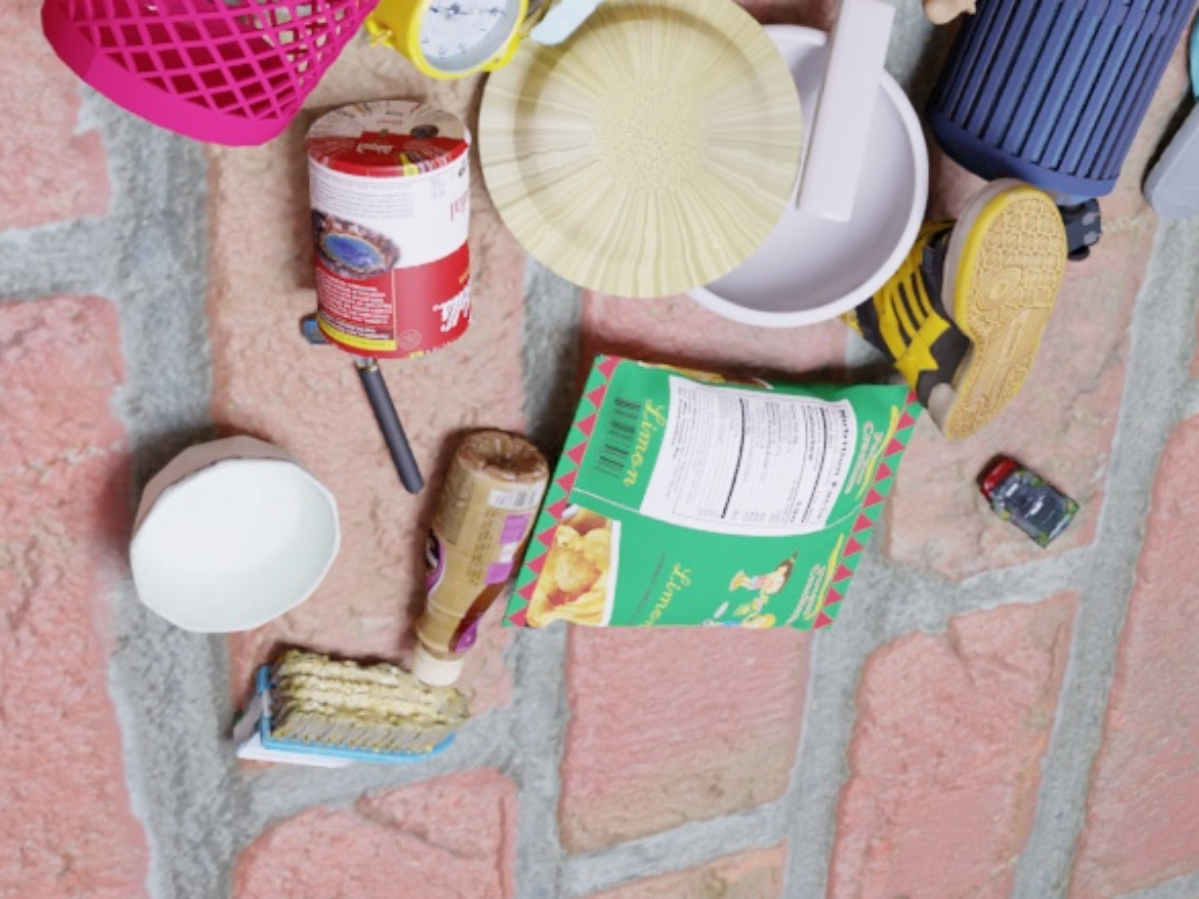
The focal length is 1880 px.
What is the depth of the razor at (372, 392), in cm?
111.7
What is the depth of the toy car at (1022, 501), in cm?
137.7
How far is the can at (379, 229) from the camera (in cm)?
103.1
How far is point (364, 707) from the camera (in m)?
1.163
